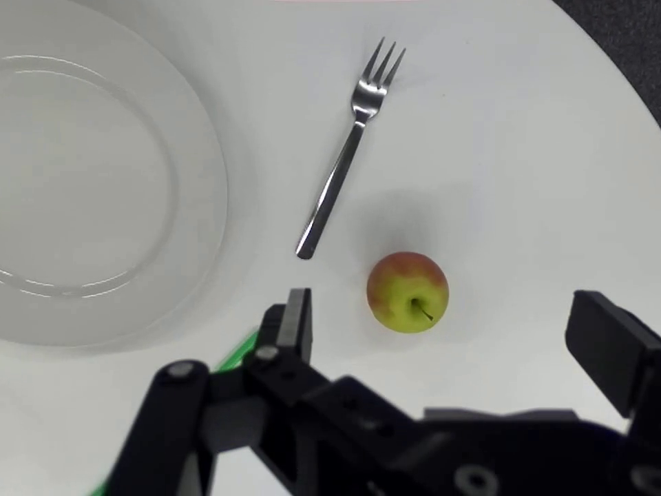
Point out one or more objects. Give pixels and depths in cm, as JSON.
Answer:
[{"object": "red-and-green apple", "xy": [407, 293], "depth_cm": 36.7}]

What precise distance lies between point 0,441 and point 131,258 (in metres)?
0.216

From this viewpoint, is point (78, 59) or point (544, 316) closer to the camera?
point (78, 59)

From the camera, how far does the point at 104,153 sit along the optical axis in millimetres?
358

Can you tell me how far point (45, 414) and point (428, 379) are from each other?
353 mm

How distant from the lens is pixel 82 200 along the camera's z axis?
366 mm

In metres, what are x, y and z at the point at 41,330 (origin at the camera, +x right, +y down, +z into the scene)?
(-0.229, 0.065, 0.382)

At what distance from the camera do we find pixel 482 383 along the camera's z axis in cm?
48.1

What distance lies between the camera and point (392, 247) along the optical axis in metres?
0.420

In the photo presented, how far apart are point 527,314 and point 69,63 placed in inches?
17.46

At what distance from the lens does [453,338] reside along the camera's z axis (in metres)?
0.459

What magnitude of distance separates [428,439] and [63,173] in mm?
364

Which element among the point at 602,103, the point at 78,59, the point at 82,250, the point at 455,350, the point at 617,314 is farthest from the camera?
the point at 455,350

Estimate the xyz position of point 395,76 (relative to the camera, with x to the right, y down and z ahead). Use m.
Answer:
(0.052, -0.137, 0.375)

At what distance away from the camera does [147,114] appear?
0.350 meters

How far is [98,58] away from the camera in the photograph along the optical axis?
0.333 metres

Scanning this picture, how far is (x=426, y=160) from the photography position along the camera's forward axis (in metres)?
0.399

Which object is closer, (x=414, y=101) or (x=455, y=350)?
(x=414, y=101)
